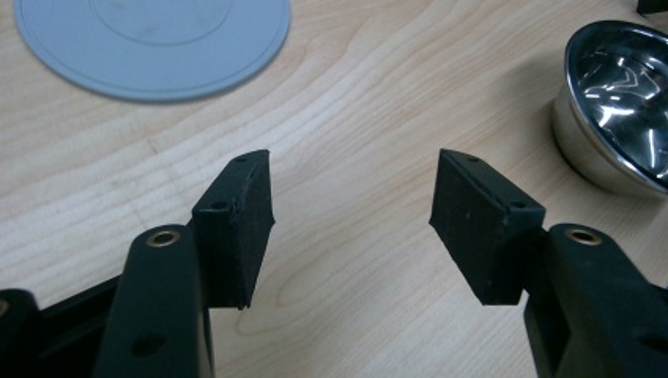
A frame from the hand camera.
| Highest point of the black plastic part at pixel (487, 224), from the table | 0.101 meters |
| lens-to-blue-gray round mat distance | 0.199 meters |
